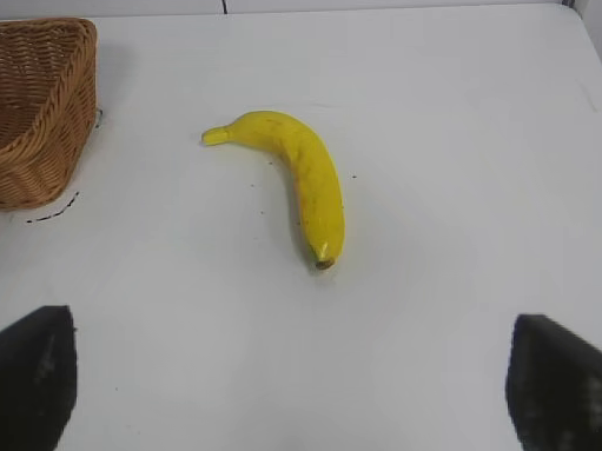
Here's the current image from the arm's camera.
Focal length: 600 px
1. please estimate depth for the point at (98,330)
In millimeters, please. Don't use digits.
four hundred sixteen millimetres
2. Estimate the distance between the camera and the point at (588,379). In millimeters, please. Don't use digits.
ninety-six millimetres
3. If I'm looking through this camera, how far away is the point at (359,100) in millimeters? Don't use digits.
five hundred eighty-one millimetres
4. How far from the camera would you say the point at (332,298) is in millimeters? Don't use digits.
four hundred twenty-five millimetres
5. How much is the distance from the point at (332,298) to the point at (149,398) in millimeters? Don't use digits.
one hundred thirty-six millimetres
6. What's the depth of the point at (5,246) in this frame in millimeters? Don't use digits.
four hundred seventy-two millimetres
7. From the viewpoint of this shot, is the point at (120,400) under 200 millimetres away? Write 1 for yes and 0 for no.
0
